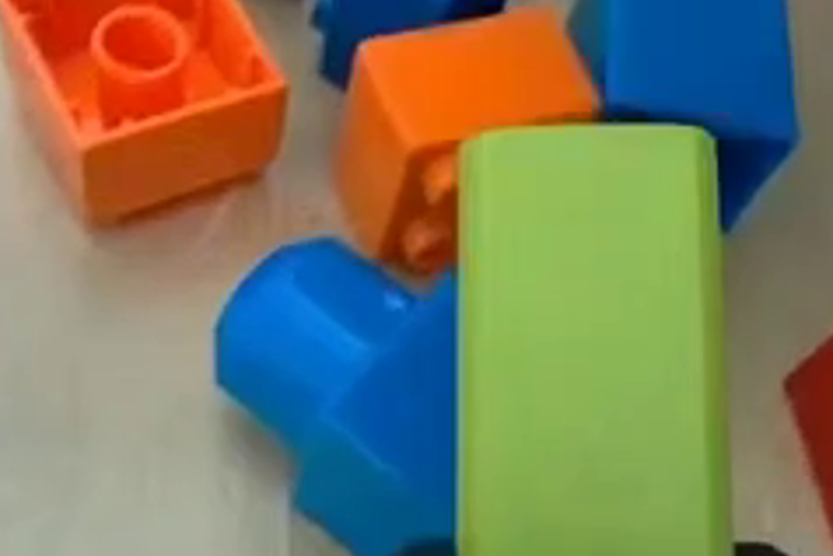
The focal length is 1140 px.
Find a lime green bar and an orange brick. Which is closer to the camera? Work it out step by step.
Lime green bar: at (593, 438), depth ≈ 9.8 cm
Orange brick: at (148, 75), depth ≈ 16.1 cm
Depths: 9.8 < 16.1
Closer to the camera: lime green bar
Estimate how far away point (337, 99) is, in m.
0.194
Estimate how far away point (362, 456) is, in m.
0.138
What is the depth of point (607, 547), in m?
0.096
